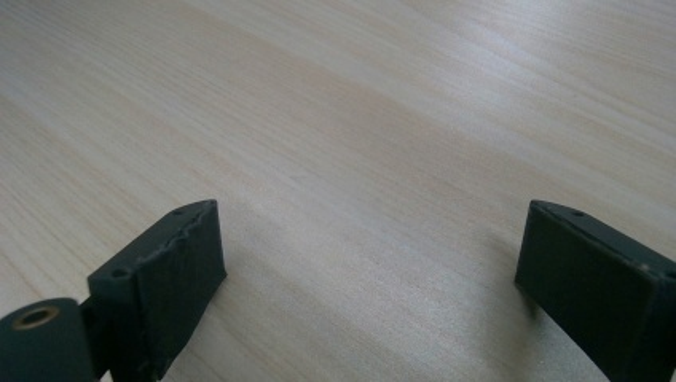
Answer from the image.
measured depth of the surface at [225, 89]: 137 millimeters
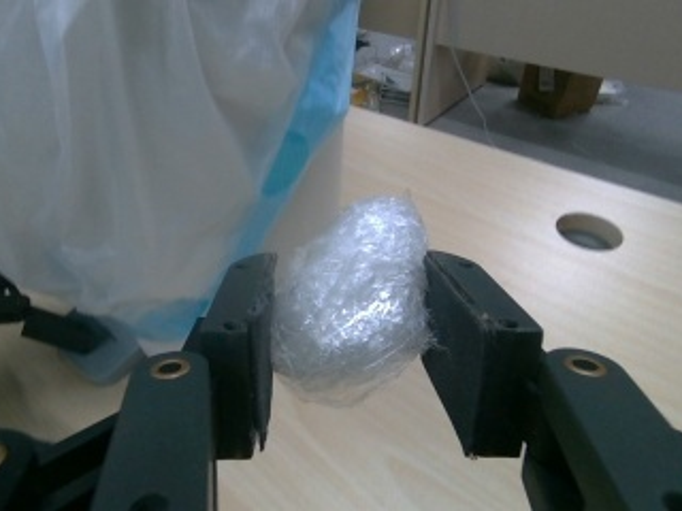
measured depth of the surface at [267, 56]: 185 millimeters
